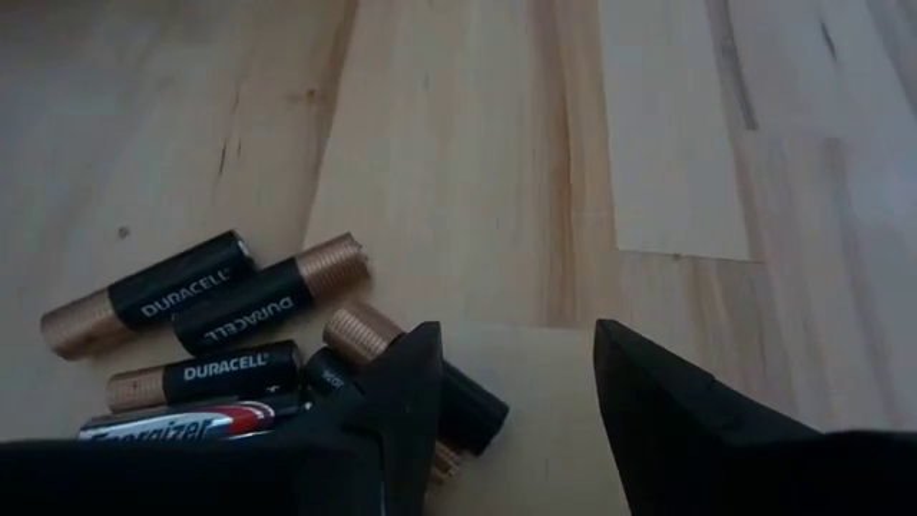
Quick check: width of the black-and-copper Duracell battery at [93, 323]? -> Roughly 1.3 cm.
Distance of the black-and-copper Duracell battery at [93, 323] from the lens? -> Roughly 11.3 cm.
